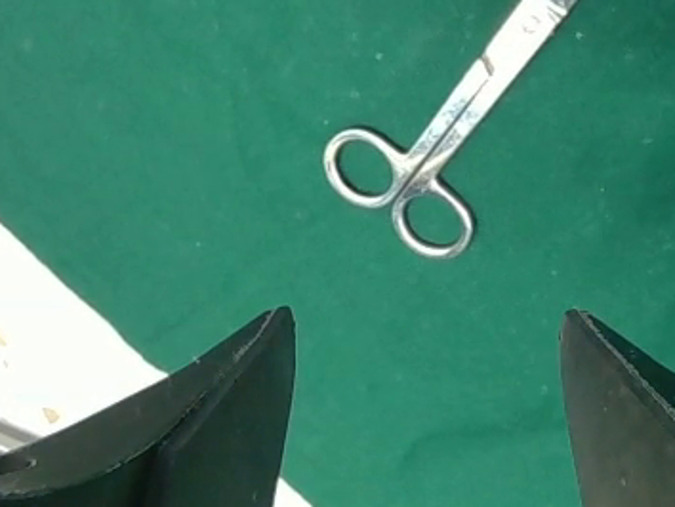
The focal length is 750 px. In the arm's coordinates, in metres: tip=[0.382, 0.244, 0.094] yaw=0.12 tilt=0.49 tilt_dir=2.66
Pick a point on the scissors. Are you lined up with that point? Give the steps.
Scissors: at (479, 84)
Spot straight below the gripper: (545, 150)
Error right in the image ≈ -0.019 m
Error up in the image ≈ 0.016 m
Image right, in the arm's axes = (cos(yaw), sin(yaw)) = (cos(0.12), sin(0.12)) = (0.993, 0.120)
Image up, in the arm's axes = (-sin(yaw), cos(yaw)) = (-0.120, 0.993)
Move = error right × image right + error up × image up = -0.019 × (0.993, 0.120) + 0.016 × (-0.120, 0.993) = (-0.021, 0.014) m
New position = tip + move = (0.382, 0.244) + (-0.021, 0.014) = (0.361, 0.258) m
Length of the move = √((-0.021)² + 0.014²) = 0.025 m
Lined up (within 0.02 m)? 0.025 ≥ 0.02, so no
